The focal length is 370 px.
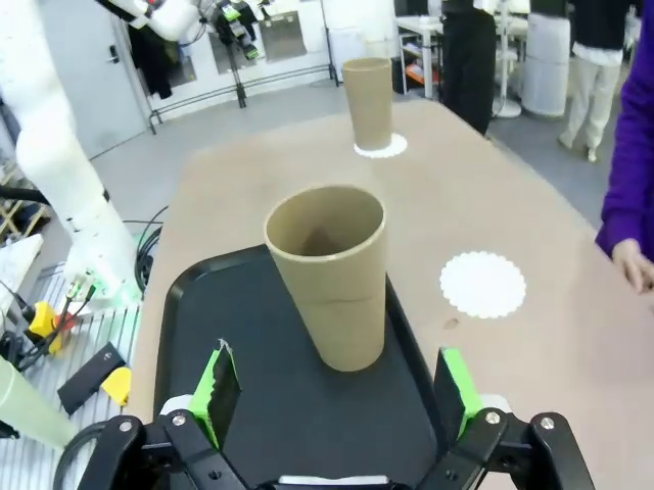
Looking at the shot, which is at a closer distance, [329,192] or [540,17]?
[329,192]

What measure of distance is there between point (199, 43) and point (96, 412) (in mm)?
3569

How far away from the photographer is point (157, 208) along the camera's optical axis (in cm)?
229.2

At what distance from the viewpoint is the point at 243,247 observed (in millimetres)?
497

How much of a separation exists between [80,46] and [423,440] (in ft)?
13.68

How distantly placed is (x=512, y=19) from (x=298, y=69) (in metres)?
2.20

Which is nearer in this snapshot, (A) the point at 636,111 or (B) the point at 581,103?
(A) the point at 636,111

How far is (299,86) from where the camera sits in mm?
3682

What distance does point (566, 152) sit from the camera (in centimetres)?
207.2

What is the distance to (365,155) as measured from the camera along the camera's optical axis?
2.060ft

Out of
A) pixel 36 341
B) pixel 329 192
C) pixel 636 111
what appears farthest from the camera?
pixel 36 341

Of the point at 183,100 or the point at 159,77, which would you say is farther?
the point at 183,100

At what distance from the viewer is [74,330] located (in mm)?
627

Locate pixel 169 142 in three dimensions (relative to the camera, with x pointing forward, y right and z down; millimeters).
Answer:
(3152, -1535, -1064)

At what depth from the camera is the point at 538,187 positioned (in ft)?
1.62

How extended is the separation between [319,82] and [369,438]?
395.8 centimetres

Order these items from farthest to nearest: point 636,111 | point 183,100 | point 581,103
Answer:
point 183,100, point 581,103, point 636,111

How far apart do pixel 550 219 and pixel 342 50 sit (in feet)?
11.79

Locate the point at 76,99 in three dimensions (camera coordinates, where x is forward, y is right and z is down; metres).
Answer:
(2.971, -2.670, -1.627)

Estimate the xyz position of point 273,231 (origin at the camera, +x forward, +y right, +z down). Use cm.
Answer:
(25.6, -4.1, -1.7)

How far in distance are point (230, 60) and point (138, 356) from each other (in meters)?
3.61

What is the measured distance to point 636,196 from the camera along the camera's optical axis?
419 mm

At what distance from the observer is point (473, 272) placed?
0.40 m
